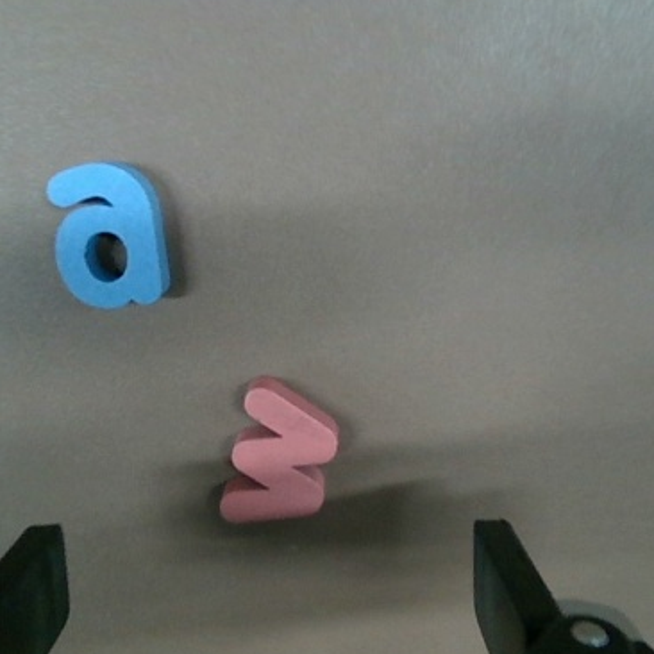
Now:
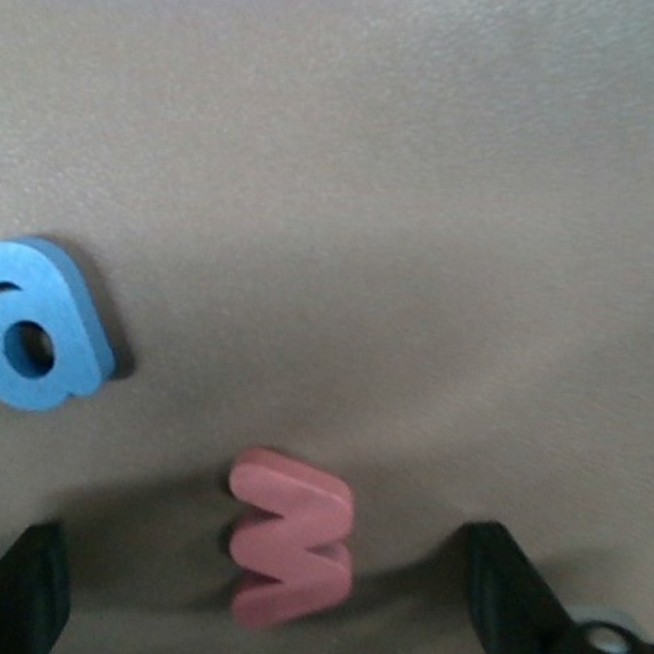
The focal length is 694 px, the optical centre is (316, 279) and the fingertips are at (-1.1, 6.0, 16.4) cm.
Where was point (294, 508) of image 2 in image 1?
[292, 431]
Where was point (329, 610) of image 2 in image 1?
[302, 517]
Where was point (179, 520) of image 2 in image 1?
[194, 421]
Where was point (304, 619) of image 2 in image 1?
[281, 520]
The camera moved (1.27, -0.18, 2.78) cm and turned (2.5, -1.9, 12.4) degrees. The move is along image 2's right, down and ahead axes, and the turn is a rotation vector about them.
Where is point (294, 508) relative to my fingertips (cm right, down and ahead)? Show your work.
Same point in image 1: (292, 431)
Lens distortion: small
Corrected for the turn = (292, 431) rotated by (-2.5, 1.9, -12.4) degrees = (352, 462)
Disparity in x = 352 - 294 = 58 px
Pixels from centre = 352 - 316 = 36 px
Depth = (focal length * move right - pixels from centre * move ahead) / disparity = (694 * 1.27 - 36 * 2.78) / 58 = (881.38 - 100.08) / 58 = 781.3 / 58 = 13.5 cm
Right of the camera = (x - centre x) * depth / focal length = (294 - 316) * 13.5 / 694 = -0.4 cm
Down from the camera = (y - centre y) * depth / focal length = (508 - 279) * 13.5 / 694 = 4.5 cm
From the fingertips = (right, down, depth) - fingertips = (-0.4, 4.5, 13.5) - (-1.1, 6.0, 16.4) = (0.7, -1.5, -2.9) cm
Would closing now pinch that exact spot? no
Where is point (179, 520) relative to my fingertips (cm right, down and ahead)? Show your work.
Same point in image 1: (194, 421)
Lens distortion: small
Corrected for the turn = (194, 421) rotated by (-2.5, 1.9, -12.4) degrees = (253, 473)
Disparity in x = 253 - 179 = 74 px
Pixels from centre = 253 - 316 = -63 px
Depth = (focal length * move right - pixels from centre * move ahead) / disparity = (694 * 1.27 - (-63) * 2.78) / 74 = (881.38 - (-175.14)) / 74 = 1056.52 / 74 = 14.3 cm
Right of the camera = (x - centre x) * depth / focal length = (179 - 316) * 14.3 / 694 = -2.8 cm
Down from the camera = (y - centre y) * depth / focal length = (520 - 279) * 14.3 / 694 = 5.0 cm
From the fingertips = (right, down, depth) - fingertips = (-2.8, 5.0, 14.3) - (-1.1, 6.0, 16.4) = (-1.7, -1.0, -2.1) cm
Would closing now pinch that exact spot? maybe
